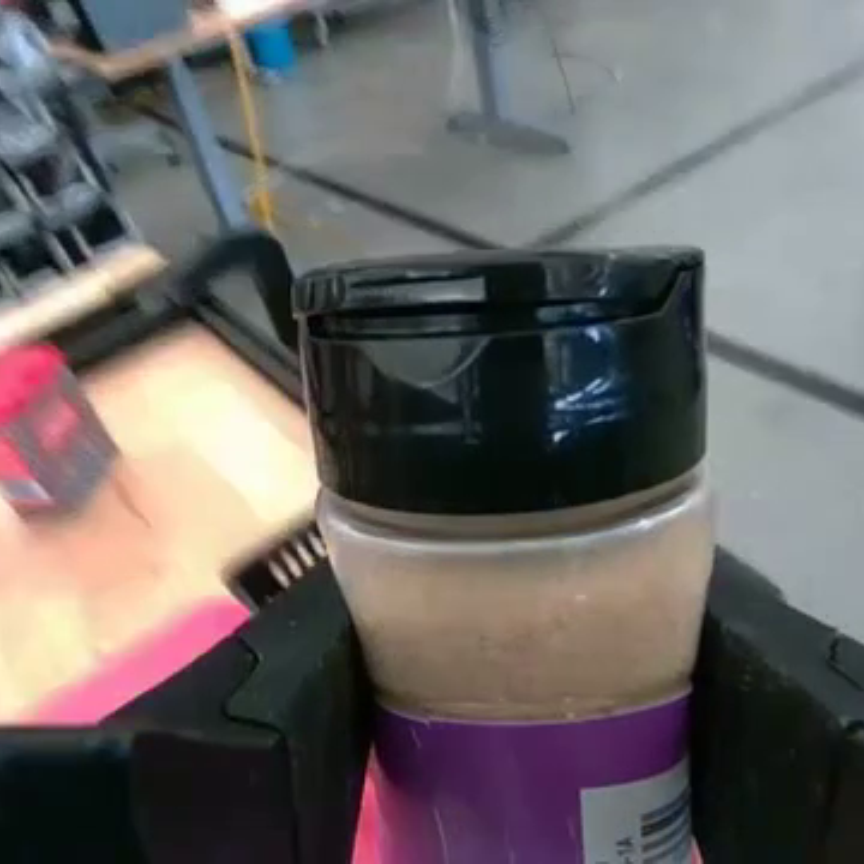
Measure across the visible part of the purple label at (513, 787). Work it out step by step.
True size ≈ 3.3 cm
Endpoints: (375, 796), (686, 778)
Apparent size = √((686 − 375)² + (796 − 778)²) = 312 px
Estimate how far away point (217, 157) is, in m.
2.430
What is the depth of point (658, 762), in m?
0.077
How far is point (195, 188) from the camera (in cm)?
322.1
